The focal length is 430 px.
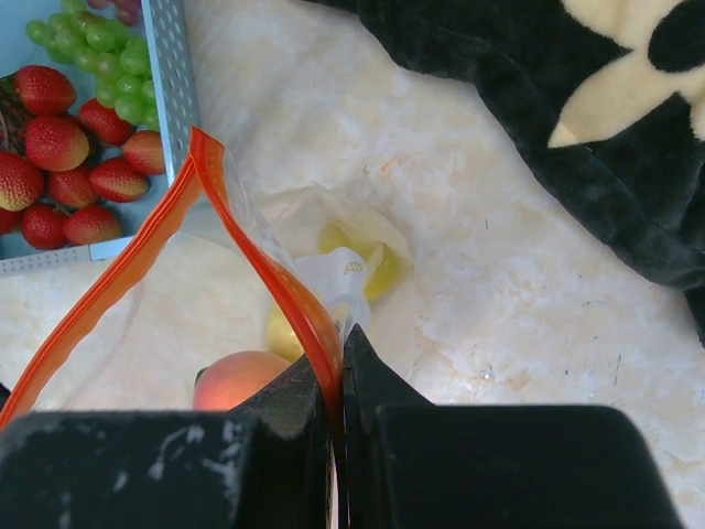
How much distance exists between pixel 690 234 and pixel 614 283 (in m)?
0.079

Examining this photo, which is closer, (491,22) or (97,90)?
(491,22)

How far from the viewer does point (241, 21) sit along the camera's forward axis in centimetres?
35.9

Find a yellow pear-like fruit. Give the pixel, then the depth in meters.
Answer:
(377, 262), 0.327 meters

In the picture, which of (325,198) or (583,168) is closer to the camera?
(583,168)

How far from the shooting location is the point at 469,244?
344 mm

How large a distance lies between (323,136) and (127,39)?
16.2 centimetres

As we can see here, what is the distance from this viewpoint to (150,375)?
0.362m

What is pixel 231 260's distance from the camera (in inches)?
14.08

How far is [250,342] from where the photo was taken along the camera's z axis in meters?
0.356

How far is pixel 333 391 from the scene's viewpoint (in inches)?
3.42

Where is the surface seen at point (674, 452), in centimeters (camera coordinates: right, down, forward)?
(25.1, 14.3, 33.2)

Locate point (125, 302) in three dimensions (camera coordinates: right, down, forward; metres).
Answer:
(-0.193, 0.029, 0.364)

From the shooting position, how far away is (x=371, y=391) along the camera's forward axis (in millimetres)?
85

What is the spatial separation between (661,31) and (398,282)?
0.218 m

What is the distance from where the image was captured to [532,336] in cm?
34.0

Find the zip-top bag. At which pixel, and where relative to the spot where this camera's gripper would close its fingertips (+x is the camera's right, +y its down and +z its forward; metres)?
[314,215], offset (-0.026, -0.062, 0.194)

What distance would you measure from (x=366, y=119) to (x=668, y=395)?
0.322 m

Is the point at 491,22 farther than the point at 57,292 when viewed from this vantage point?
No
